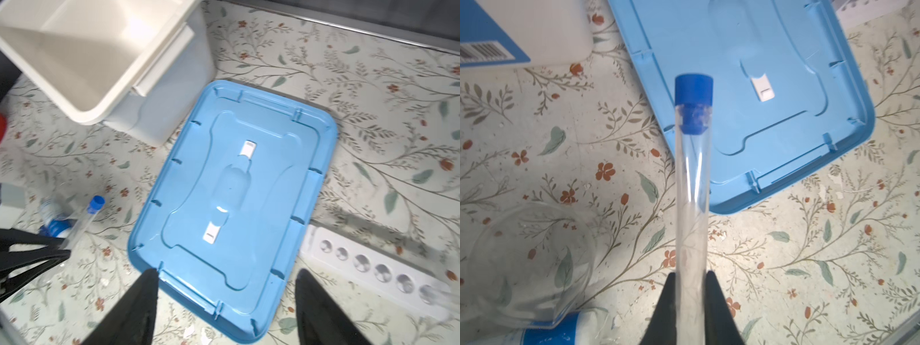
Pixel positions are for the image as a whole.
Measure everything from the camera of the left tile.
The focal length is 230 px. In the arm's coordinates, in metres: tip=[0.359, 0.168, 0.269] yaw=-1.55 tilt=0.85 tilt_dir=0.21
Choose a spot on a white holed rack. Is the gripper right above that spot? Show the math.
White holed rack: at (372, 269)
Where the gripper would land: (260, 254)
Offset right in the picture ≈ 0.128 m
Offset up in the picture ≈ -0.013 m
Picture right, in the arm's axes = (cos(yaw), sin(yaw)) = (cos(-1.55), sin(-1.55)) = (0.021, -1.000)
Picture up, in the arm's axes = (-sin(yaw), cos(yaw)) = (1.000, 0.021)
Move = offset right × picture right + offset up × picture up = 0.128 × (0.021, -1.000) + (-0.013) × (1.000, 0.021) = (-0.010, -0.128) m
Target = tip + move = (0.359, 0.168) + (-0.010, -0.128) = (0.349, 0.040) m
Length of the move = √((-0.010)² + (-0.128)²) = 0.128 m
Lined up (within 0.02 m)? 0.128 ≥ 0.02, so no
